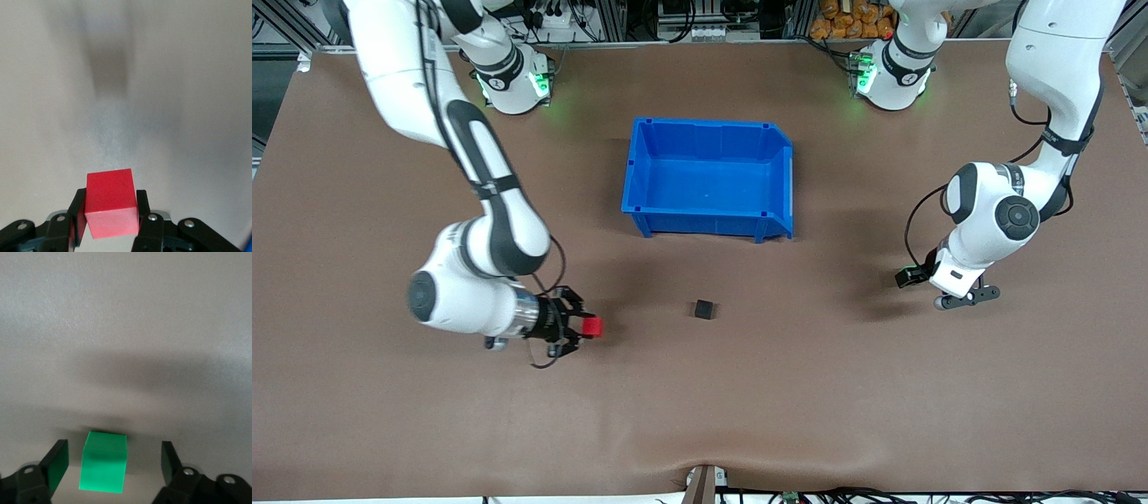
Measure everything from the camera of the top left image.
Prompt: Looking at the red cube located at (110,202), how wide is it? Roughly is fine.
Response: 3 cm.

